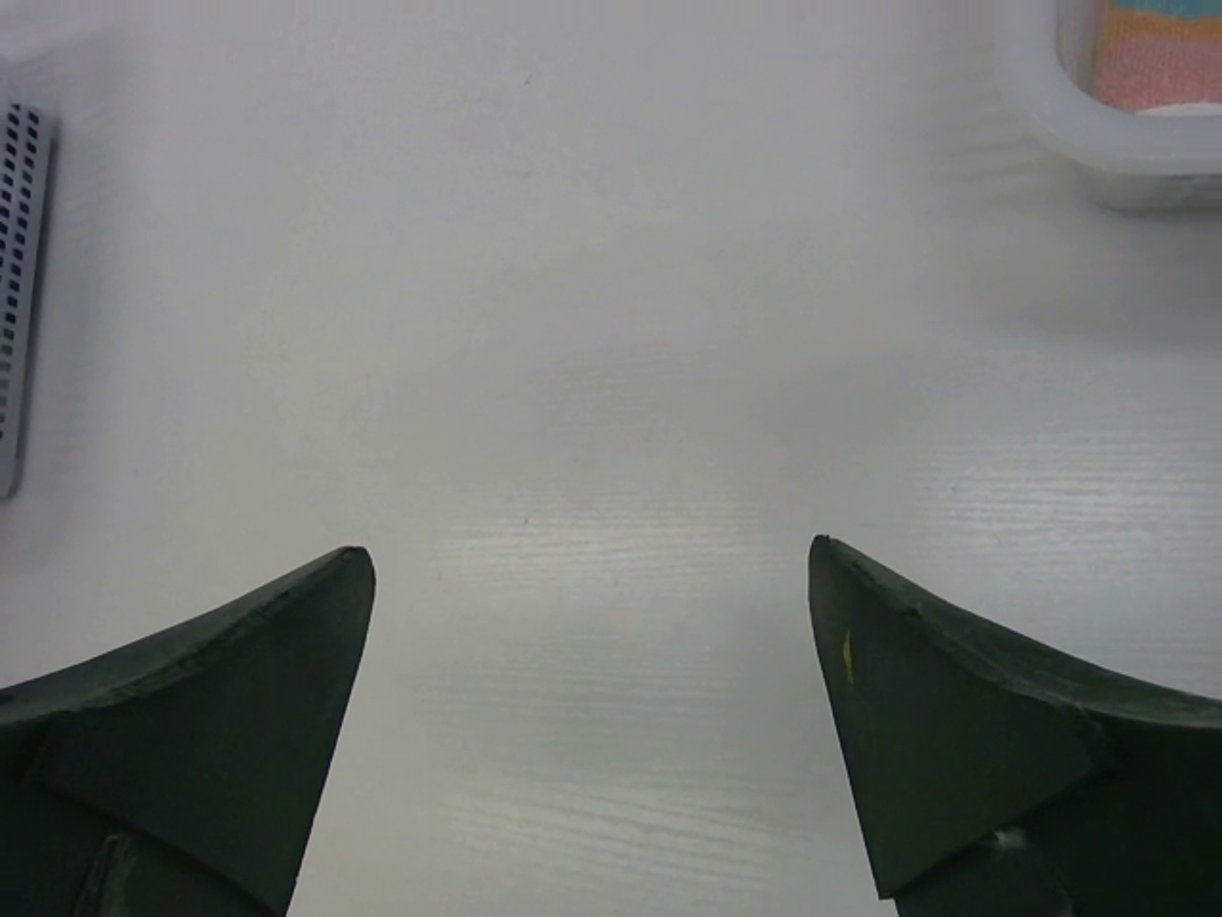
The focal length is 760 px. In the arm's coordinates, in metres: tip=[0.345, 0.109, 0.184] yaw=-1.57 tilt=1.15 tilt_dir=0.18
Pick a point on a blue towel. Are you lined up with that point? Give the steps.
Blue towel: pixel (1146, 48)
Where the gripper would land if lowered vertically: (753, 603)
Gap right in the image ≈ 0.139 m
Gap up in the image ≈ 0.156 m
Image right, in the arm's axes = (cos(yaw), sin(yaw)) = (cos(-1.57), sin(-1.57)) = (0.001, -1.000)
Image up, in the arm's axes = (-sin(yaw), cos(yaw)) = (1.000, 0.001)
Move = gap right × image right + gap up × image up = 0.139 × (0.001, -1.000) + 0.156 × (1.000, 0.001) = (0.156, -0.139) m
Goal = tip + move = (0.345, 0.109) + (0.156, -0.139) = (0.501, -0.030) m
Distance to move = √(0.156² + (-0.139)²) = 0.209 m
Lined up (within 0.02 m)? 0.209 ≥ 0.02, so no
